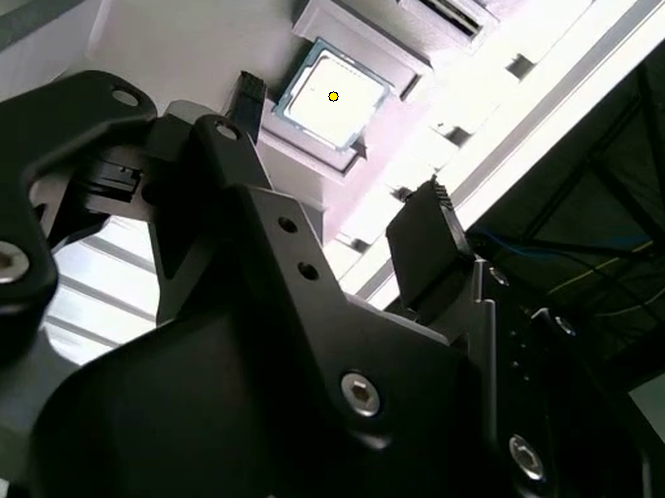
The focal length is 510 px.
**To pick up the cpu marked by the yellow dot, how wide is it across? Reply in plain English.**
It measures about 3.7 cm.

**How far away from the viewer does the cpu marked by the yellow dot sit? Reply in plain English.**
21.1 cm, roughly.

